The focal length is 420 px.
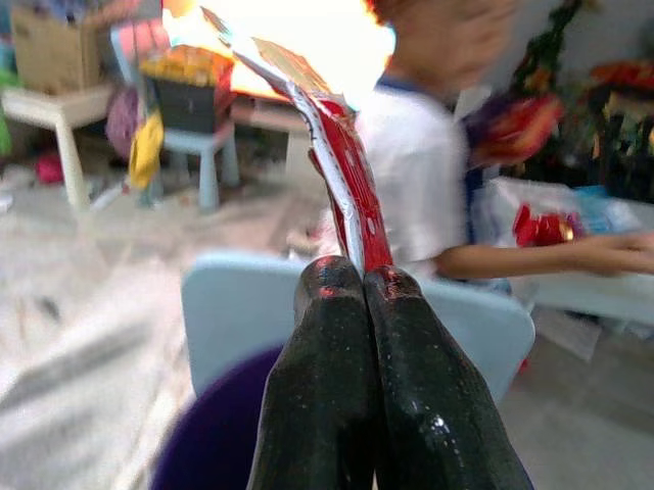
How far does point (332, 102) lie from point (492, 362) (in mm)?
403

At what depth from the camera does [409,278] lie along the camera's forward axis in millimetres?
86

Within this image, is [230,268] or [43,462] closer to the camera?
[230,268]

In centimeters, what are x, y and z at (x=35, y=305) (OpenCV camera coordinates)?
(-80.2, 17.8, 112.9)

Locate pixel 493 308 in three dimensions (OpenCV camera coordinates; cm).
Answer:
(17.1, 7.1, 42.8)

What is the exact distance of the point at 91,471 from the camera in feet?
2.691

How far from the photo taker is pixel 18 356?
0.996 metres

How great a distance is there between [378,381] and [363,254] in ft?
0.154

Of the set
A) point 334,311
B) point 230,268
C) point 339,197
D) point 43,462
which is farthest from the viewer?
point 43,462

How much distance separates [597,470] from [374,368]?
1.201 meters

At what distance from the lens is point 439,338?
0.218ft

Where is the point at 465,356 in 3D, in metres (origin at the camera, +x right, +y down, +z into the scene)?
(0.023, 0.019, 0.068)

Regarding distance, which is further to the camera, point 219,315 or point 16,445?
point 16,445

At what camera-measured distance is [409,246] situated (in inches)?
20.42

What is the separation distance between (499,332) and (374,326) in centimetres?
41.1

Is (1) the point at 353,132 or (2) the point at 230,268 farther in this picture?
(2) the point at 230,268

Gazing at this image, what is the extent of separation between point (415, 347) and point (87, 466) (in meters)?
1.008

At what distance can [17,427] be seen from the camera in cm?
86.6

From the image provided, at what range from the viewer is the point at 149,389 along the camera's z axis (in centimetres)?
97.4

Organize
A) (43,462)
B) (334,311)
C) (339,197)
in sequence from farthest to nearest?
(43,462)
(339,197)
(334,311)

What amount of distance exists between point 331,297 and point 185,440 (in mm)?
296

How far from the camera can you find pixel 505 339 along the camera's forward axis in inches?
17.31

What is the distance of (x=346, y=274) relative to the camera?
8.8cm
